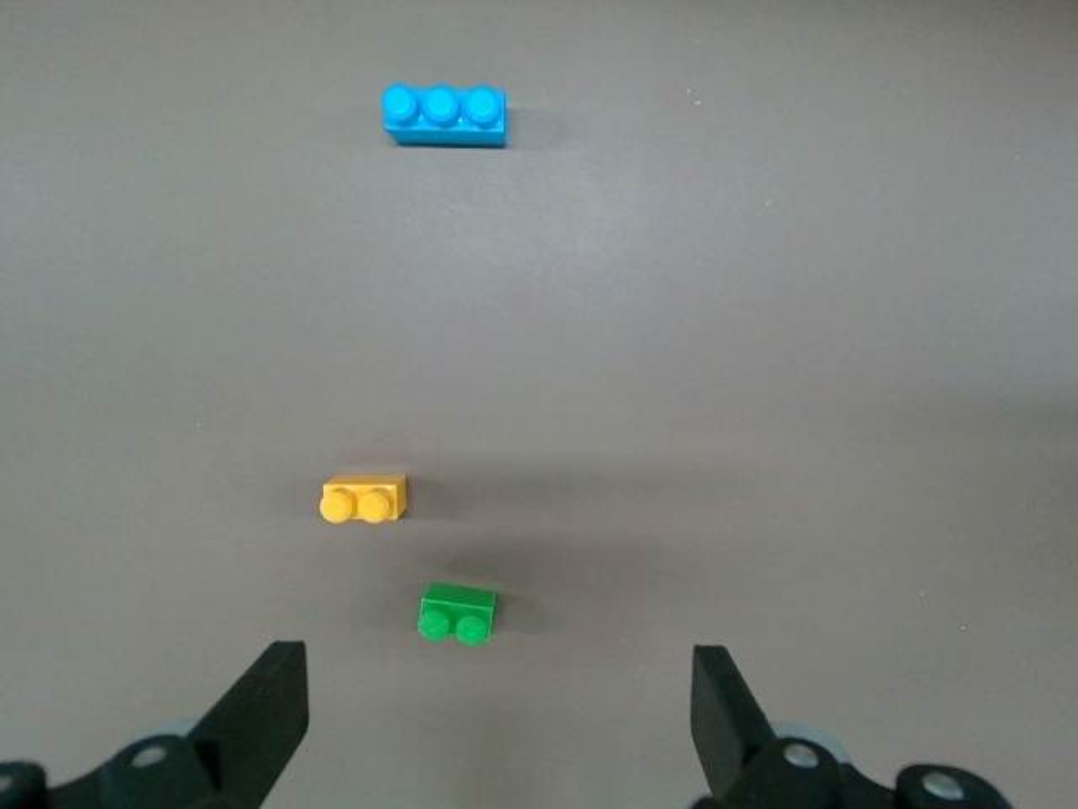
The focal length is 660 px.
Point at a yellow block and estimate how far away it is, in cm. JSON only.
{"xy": [376, 498], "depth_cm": 53.0}
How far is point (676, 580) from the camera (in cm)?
59.9
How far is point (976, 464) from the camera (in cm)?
58.3
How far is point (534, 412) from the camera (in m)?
0.577
